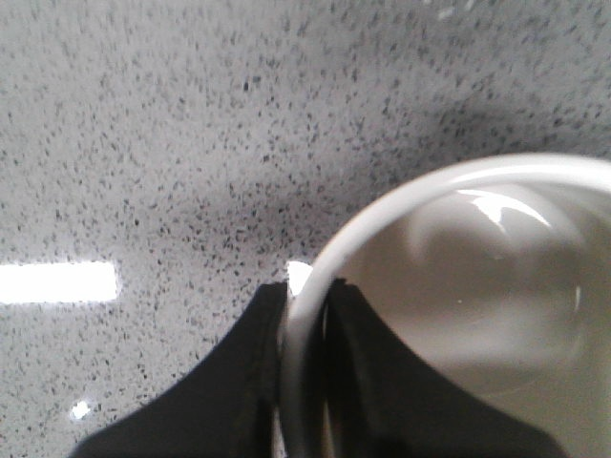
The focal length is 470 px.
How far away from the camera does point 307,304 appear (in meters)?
0.10

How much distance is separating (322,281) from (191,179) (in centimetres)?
10.7

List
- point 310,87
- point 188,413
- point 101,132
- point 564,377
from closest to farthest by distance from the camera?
point 188,413, point 564,377, point 310,87, point 101,132

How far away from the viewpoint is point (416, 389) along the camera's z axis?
0.07m

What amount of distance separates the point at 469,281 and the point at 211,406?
123mm

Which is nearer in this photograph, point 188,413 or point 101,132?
point 188,413

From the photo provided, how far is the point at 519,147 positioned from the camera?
0.16 meters

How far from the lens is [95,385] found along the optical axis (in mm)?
210

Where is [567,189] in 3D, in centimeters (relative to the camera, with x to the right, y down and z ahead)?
(6.6, -0.5, 11.9)

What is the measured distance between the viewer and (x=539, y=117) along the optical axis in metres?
0.16

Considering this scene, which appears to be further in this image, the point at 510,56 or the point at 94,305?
the point at 94,305

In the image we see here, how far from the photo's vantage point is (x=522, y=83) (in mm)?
161

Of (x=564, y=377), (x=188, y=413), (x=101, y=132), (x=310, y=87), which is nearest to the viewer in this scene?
(x=188, y=413)

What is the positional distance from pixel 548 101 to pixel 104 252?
18.3 centimetres

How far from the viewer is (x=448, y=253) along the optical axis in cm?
16.6

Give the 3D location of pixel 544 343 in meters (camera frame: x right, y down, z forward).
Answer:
(0.080, 0.046, 0.159)

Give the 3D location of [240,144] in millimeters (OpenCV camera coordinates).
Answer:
(-26, -25, 185)

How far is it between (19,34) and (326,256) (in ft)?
0.61

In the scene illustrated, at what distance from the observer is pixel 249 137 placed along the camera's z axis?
0.605 feet

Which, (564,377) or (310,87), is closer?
(564,377)

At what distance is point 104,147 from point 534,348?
183 mm

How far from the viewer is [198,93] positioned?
188 mm

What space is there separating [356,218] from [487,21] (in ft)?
0.34
